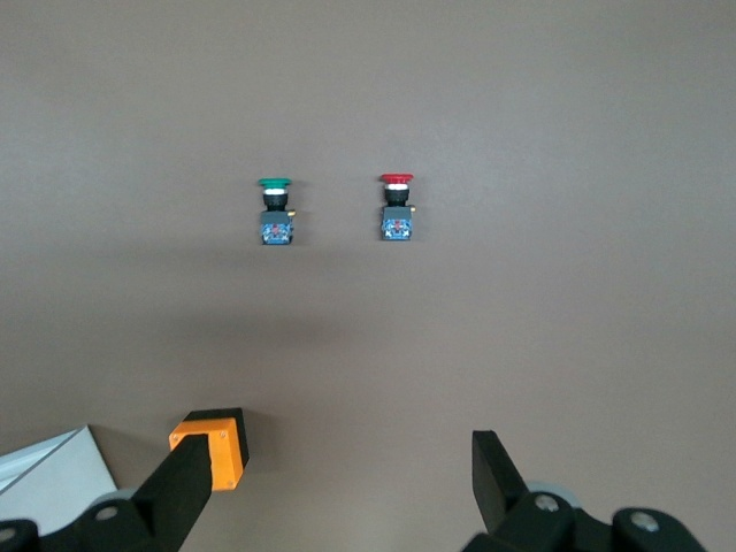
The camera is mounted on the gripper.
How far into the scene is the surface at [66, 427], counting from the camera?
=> ~0.60m
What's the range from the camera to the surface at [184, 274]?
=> ~0.57m
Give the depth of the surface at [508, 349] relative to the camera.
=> ~0.58m
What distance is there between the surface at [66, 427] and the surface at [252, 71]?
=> ~0.53m
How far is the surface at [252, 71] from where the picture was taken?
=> ~0.52m
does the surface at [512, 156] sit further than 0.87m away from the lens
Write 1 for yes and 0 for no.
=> 0
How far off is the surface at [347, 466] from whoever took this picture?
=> ~0.61m
